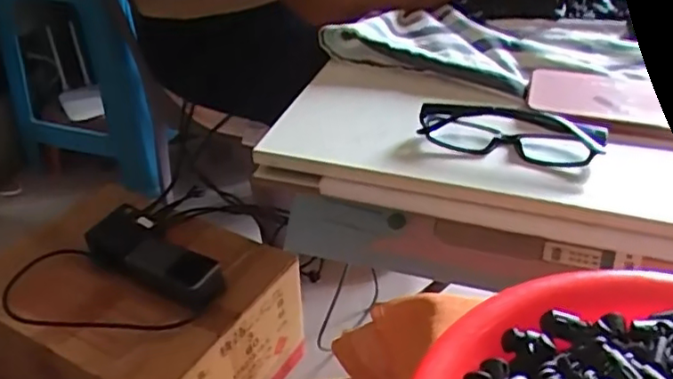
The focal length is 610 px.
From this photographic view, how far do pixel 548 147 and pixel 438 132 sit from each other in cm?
8.3

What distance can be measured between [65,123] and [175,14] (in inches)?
18.45

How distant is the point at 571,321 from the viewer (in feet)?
1.056

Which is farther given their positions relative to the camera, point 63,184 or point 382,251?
point 63,184

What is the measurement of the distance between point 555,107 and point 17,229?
3.665 ft

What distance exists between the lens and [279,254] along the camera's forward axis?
2.830 feet

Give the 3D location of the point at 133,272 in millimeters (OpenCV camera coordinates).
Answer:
(-268, 110, 809)

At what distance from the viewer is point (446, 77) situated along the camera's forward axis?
1.936 feet

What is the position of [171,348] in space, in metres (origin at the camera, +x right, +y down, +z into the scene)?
(-0.195, 0.188, 0.723)

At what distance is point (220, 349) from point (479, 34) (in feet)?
1.526

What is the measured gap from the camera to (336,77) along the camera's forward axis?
612 millimetres

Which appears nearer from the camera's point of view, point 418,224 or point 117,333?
point 418,224

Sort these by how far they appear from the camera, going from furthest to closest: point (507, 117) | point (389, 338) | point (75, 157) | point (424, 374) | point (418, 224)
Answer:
point (75, 157) > point (418, 224) > point (507, 117) > point (389, 338) > point (424, 374)

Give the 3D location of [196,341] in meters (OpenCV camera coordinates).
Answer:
(-0.167, 0.181, 0.730)

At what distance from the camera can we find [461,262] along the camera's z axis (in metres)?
0.570

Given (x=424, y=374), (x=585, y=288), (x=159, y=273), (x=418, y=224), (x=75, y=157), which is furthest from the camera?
(x=75, y=157)

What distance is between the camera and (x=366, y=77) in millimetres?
613

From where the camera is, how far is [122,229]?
860mm

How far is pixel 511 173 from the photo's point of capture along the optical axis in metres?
0.446

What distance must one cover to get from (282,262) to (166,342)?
185 millimetres

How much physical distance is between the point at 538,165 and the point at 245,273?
0.497 metres

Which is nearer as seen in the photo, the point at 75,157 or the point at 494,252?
the point at 494,252

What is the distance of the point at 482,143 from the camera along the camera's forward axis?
478mm
